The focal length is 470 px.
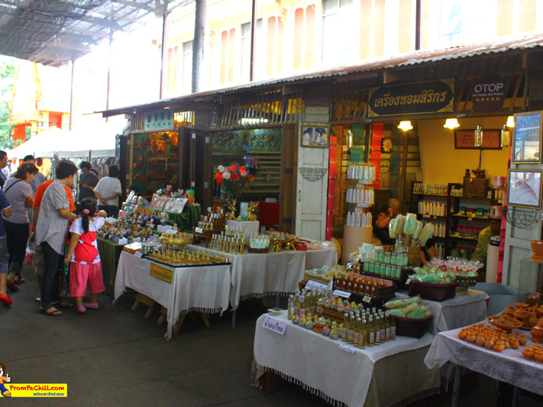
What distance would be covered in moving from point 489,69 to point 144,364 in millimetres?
5612

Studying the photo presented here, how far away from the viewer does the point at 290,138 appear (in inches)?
345

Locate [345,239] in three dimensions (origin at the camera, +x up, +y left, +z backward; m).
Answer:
(-0.71, -1.46, -9.11)

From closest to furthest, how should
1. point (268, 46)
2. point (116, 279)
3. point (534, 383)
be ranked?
point (534, 383)
point (116, 279)
point (268, 46)

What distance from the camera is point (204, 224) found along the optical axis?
6.60 meters

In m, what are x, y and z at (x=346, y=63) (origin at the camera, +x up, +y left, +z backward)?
(3.44, -1.84, -11.40)

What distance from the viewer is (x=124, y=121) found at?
56.8 ft

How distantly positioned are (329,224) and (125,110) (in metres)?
7.53

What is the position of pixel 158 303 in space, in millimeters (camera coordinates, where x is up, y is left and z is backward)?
(-1260, 1422, -5907)

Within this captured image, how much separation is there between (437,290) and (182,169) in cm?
740

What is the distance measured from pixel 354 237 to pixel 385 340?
5.45 meters

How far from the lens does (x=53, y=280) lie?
19.8 feet

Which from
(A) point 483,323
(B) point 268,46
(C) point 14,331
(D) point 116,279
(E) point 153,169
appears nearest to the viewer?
(A) point 483,323

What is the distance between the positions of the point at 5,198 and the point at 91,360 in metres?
2.87

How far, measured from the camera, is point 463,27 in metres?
11.0

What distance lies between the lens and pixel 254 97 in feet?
31.5

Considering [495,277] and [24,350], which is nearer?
[24,350]

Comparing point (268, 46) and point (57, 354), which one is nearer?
point (57, 354)

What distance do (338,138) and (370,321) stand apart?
19.6 feet

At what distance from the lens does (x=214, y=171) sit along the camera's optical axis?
10753 millimetres

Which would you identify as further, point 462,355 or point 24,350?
point 24,350

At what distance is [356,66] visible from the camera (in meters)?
7.83

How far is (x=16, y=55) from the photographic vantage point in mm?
21246
